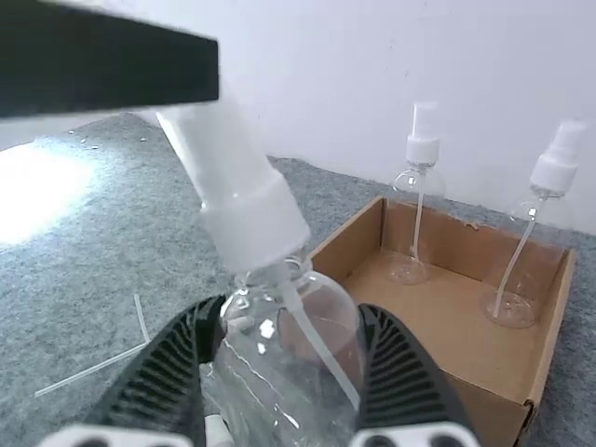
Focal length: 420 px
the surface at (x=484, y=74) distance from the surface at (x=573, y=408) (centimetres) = 28.6
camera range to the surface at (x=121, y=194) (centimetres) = 47.8
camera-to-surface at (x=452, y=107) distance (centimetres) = 42.0
